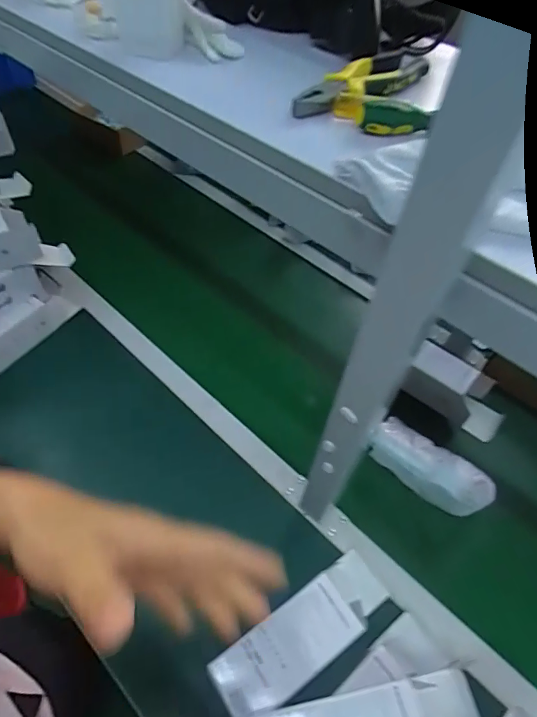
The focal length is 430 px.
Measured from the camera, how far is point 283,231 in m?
1.035

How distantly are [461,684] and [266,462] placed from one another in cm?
36.1

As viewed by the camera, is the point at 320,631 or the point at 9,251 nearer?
the point at 320,631

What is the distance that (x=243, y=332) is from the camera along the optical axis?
3.572 ft

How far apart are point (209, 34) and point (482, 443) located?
0.687 m

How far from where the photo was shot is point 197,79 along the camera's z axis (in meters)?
0.464

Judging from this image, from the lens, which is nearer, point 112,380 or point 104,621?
point 104,621

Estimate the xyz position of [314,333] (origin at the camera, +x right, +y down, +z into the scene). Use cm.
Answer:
(10.5, -5.6, 99.0)

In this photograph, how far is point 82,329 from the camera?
0.820m

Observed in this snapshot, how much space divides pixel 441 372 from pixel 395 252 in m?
0.467

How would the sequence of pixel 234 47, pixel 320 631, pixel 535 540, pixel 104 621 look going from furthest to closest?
pixel 535 540 > pixel 320 631 > pixel 234 47 > pixel 104 621

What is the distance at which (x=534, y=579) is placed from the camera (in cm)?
72.3

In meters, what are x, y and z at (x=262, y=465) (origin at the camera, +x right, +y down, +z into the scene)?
(-0.010, 0.171, 0.693)

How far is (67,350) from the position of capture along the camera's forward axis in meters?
0.804

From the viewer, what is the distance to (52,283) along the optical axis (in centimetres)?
83.6

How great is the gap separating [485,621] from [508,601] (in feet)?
0.179

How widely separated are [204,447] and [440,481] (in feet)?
1.207

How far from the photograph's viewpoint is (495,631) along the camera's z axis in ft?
2.428

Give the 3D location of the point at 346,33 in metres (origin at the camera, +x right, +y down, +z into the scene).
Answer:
(0.082, -0.339, 0.452)

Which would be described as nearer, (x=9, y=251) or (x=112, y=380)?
(x=9, y=251)

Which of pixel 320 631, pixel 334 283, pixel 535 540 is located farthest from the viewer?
pixel 334 283

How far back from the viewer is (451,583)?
77.7 cm

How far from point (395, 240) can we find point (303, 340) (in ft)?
2.434
